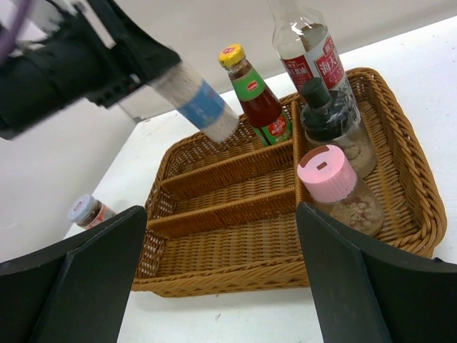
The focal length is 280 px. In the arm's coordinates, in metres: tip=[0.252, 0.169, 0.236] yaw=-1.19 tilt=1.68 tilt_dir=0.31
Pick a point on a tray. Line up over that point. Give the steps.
Tray: pixel (218, 214)
Where the gripper would land: (340, 329)
Gap right in the picture ≈ -0.112 m
Gap up in the picture ≈ 0.158 m
Picture right, in the arm's axes = (cos(yaw), sin(yaw)) = (cos(-1.19), sin(-1.19)) = (0.372, -0.928)
Picture up, in the arm's axes = (-sin(yaw), cos(yaw)) = (0.928, 0.372)
Move = gap right · picture right + gap up · picture up = -0.112 · (0.372, -0.928) + 0.158 · (0.928, 0.372) = (0.105, 0.163) m
Target = tip + move = (0.252, 0.169) + (0.105, 0.163) = (0.357, 0.332) m
Length of the move = √(0.105² + 0.163²) = 0.194 m
Lined up before the move (within 0.02 m)? 0.194 ≥ 0.02, so no
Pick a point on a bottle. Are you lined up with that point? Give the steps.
Bottle: pixel (262, 107)
Where the gripper would land: (340, 329)
Gap right in the picture ≈ 0.004 m
Gap up in the picture ≈ 0.238 m
Picture right, in the arm's axes = (cos(yaw), sin(yaw)) = (cos(-1.19), sin(-1.19)) = (0.372, -0.928)
Picture up, in the arm's axes = (-sin(yaw), cos(yaw)) = (0.928, 0.372)
Move = gap right · picture right + gap up · picture up = 0.004 · (0.372, -0.928) + 0.238 · (0.928, 0.372) = (0.222, 0.085) m
Target = tip + move = (0.252, 0.169) + (0.222, 0.085) = (0.474, 0.254) m
Length of the move = √(0.222² + 0.085²) = 0.238 m
Lined up (within 0.02 m)? 0.238 ≥ 0.02, so no
